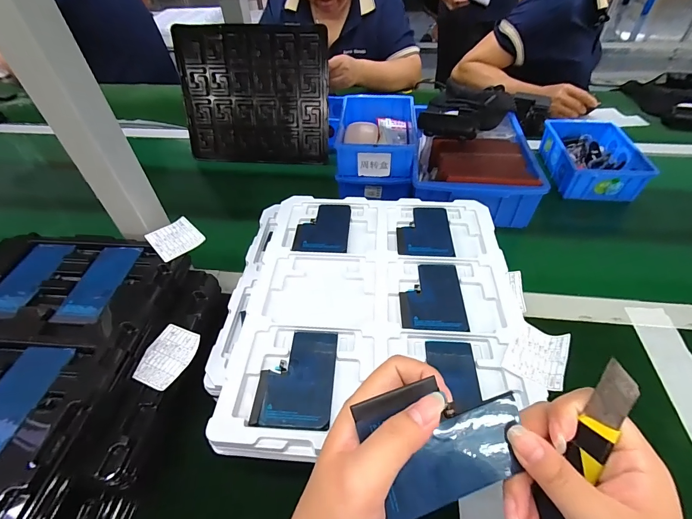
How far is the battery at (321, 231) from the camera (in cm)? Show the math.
Opposite edges: (296, 229), (349, 229)
True span ≈ 7.0 cm
Span in the image = 349 - 296 = 53 px
Focal length ≈ 340 px
Depth = focal length × true span / span in the image = 340 × 7.0 / 53 = 44.9 cm
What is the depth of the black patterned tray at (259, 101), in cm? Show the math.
Opposite edges: (181, 90), (328, 90)
True span ≈ 29.8 cm
Span in the image = 328 - 181 = 147 px
Depth = focal length × true span / span in the image = 340 × 29.8 / 147 = 68.9 cm
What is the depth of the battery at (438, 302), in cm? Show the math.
Opposite edges: (399, 298), (462, 298)
True span ≈ 6.9 cm
Span in the image = 462 - 399 = 63 px
Depth = focal length × true span / span in the image = 340 × 6.9 / 63 = 37.2 cm
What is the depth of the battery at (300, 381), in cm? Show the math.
Opposite edges: (299, 331), (298, 429)
True span ≈ 9.1 cm
Span in the image = √((299 - 298)² + (429 - 331)²) = 98 px
Depth = focal length × true span / span in the image = 340 × 9.1 / 98 = 31.6 cm
